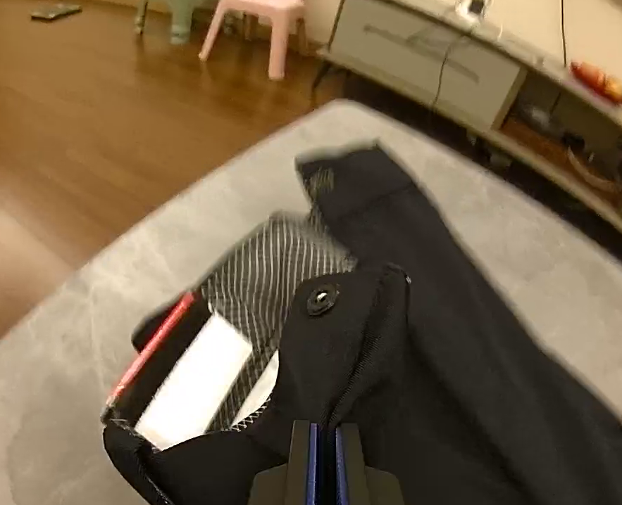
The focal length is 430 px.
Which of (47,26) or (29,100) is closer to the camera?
(29,100)

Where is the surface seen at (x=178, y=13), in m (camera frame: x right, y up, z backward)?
(-0.576, 1.083, -1.660)

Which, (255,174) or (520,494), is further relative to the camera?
(255,174)

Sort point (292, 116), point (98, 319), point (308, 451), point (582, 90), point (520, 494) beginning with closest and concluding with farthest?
point (308, 451), point (520, 494), point (98, 319), point (582, 90), point (292, 116)

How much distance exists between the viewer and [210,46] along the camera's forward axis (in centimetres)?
162.8

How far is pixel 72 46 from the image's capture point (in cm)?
170.9

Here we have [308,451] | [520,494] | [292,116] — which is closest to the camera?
[308,451]

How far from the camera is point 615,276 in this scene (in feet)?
1.395

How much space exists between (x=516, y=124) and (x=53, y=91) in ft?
5.503

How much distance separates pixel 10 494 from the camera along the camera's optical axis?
6.40 inches

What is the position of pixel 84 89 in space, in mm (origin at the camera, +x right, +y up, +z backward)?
(-837, 643, -1401)

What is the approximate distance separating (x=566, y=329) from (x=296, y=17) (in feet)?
5.374

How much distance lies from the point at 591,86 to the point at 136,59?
68.89 inches

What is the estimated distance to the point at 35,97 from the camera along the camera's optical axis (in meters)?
1.339

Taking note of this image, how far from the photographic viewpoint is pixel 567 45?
1.289m

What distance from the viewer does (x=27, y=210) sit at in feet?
3.108

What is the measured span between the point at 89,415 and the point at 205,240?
0.152 metres

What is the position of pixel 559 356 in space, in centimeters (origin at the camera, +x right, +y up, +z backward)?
(20.9, -8.1, -31.5)

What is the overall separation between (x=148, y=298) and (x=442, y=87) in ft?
4.370

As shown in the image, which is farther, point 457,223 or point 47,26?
point 47,26

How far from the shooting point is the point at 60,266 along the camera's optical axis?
0.856m

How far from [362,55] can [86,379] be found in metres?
1.469

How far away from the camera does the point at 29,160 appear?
108.2 cm
